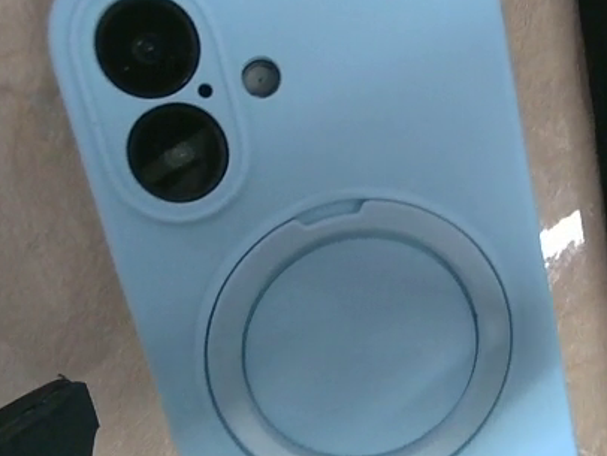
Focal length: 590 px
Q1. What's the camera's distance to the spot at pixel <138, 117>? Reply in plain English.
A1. Measured from the camera, the spot at pixel <138, 117> is 9.6 centimetres away.

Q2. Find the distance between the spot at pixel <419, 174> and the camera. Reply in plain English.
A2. The picture puts the spot at pixel <419, 174> at a depth of 10.1 centimetres.

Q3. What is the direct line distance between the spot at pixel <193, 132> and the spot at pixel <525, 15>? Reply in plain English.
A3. The Euclidean distance from the spot at pixel <193, 132> to the spot at pixel <525, 15> measures 6.7 centimetres.

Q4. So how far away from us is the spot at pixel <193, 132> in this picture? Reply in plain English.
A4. From the viewpoint of this photo, the spot at pixel <193, 132> is 9.7 centimetres away.

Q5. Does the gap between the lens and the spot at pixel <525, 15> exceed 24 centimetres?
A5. No

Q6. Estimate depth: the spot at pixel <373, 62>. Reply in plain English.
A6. In camera coordinates, the spot at pixel <373, 62> has a depth of 9.6 centimetres.

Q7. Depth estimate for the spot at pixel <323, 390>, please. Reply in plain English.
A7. From the viewpoint of this photo, the spot at pixel <323, 390> is 10.9 centimetres away.

